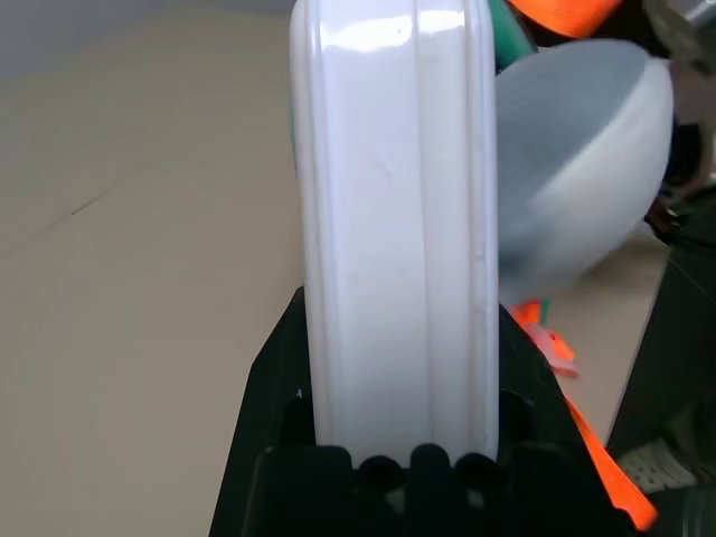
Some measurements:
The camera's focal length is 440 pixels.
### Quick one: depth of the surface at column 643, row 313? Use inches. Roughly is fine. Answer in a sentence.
The z-distance from the camera to the surface at column 643, row 313 is 13 in.

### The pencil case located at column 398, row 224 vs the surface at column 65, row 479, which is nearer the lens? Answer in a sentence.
Between the pencil case located at column 398, row 224 and the surface at column 65, row 479, the lens is nearest to the pencil case located at column 398, row 224.

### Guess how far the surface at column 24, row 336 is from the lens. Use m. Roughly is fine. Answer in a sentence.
In camera coordinates, the surface at column 24, row 336 has a depth of 0.35 m.

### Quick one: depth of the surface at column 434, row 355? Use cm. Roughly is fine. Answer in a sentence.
In this image, the depth of the surface at column 434, row 355 is roughly 7 cm.

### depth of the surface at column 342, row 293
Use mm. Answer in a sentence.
The surface at column 342, row 293 is at a depth of 65 mm.

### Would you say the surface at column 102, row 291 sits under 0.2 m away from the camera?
nope

